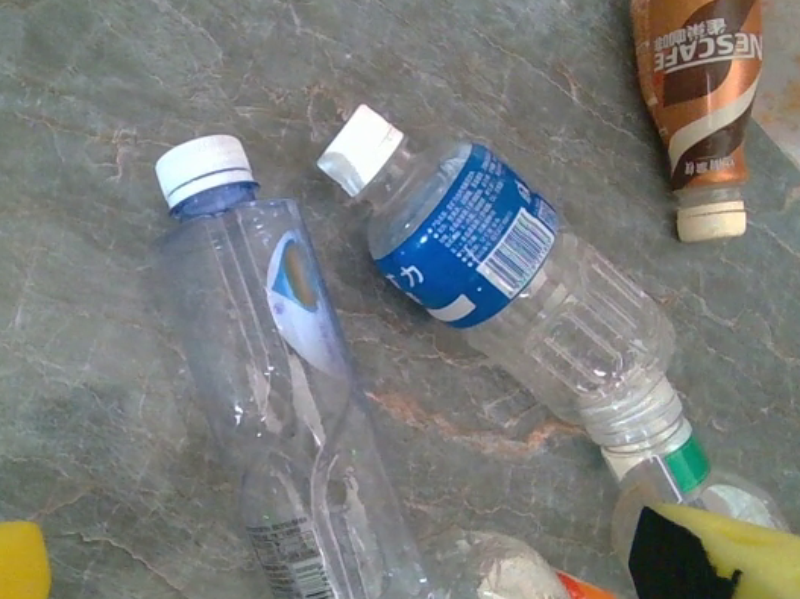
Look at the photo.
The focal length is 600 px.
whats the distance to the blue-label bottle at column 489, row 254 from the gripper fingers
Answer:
About 14.7 cm from the blue-label bottle at column 489, row 254.
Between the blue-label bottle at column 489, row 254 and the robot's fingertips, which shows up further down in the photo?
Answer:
In the photo, the robot's fingertips appear further down.
